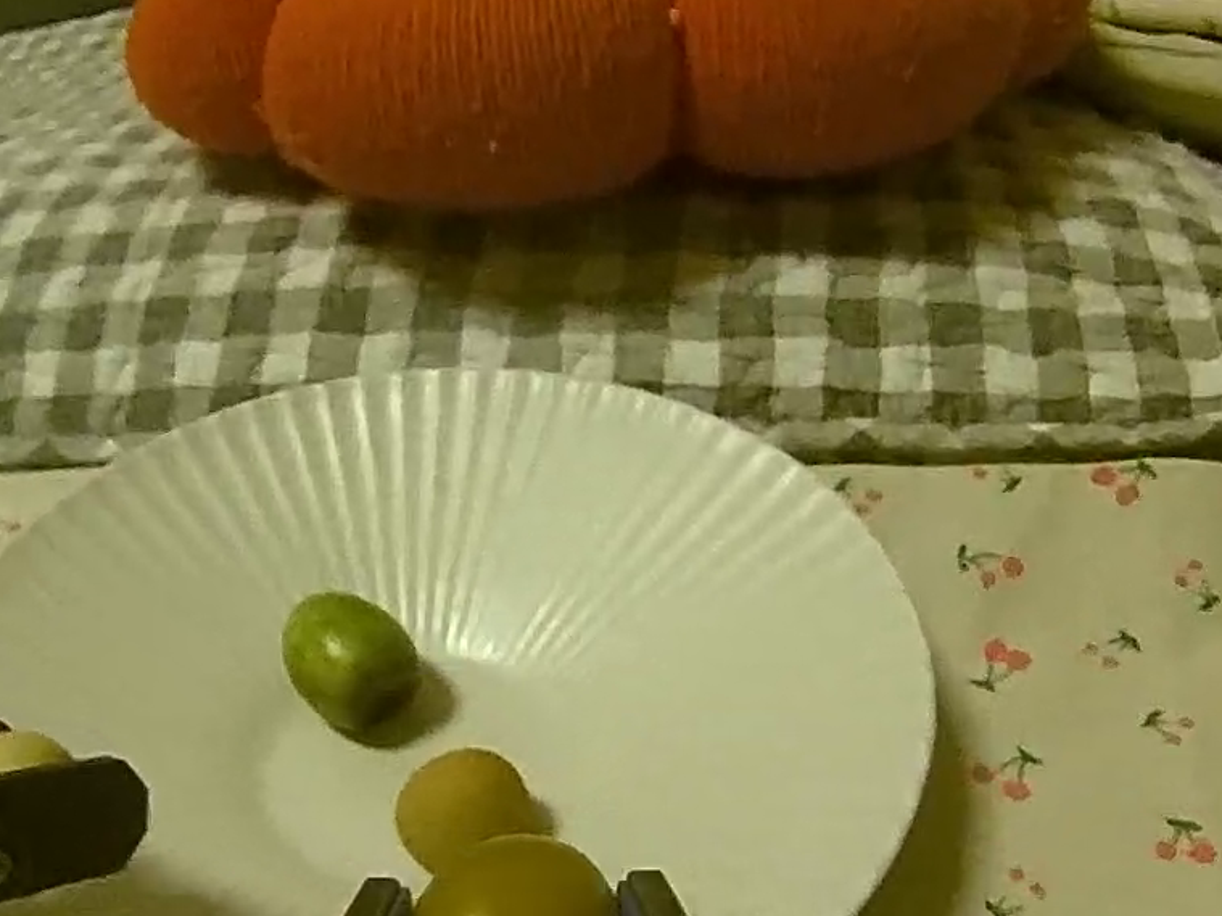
How about the green fruit at (353, 660), does it exceed 70 mm across? Format: JSON
Answer:
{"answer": false}
